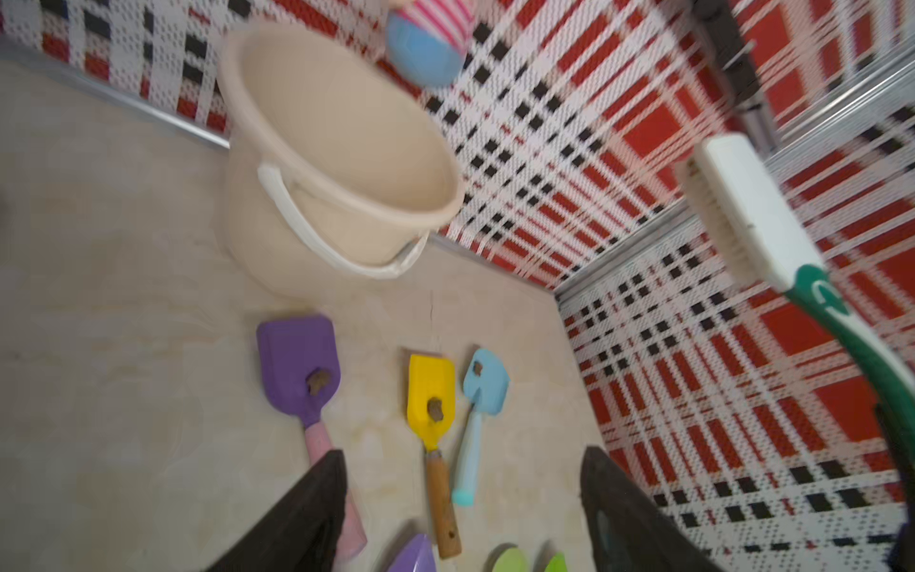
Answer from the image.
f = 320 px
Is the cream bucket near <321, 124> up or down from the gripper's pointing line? Up
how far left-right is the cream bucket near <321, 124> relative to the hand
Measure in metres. Left: 0.155 m
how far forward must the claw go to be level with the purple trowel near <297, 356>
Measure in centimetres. 19.0 cm
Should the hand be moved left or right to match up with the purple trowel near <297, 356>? Left
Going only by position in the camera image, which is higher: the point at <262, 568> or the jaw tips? The jaw tips
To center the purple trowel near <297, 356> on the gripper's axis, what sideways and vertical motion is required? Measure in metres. Left: 0.162 m, then down: 0.115 m
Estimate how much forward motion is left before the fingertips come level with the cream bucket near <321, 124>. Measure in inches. 13.0 in
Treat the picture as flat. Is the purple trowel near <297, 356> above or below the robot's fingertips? Above
